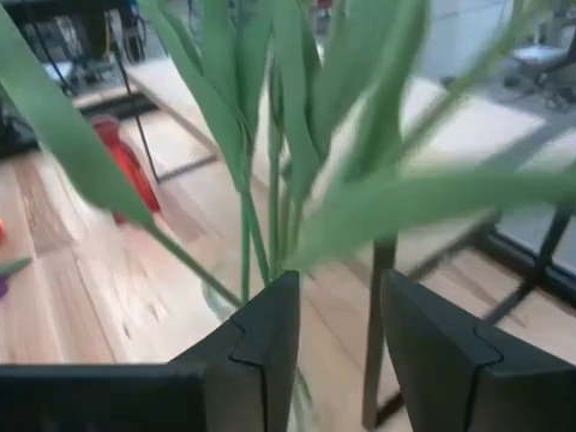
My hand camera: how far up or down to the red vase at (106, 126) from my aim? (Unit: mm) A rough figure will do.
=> 2 mm up
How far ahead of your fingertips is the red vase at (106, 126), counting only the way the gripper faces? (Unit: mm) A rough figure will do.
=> 319 mm
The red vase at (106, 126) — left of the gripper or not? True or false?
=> true
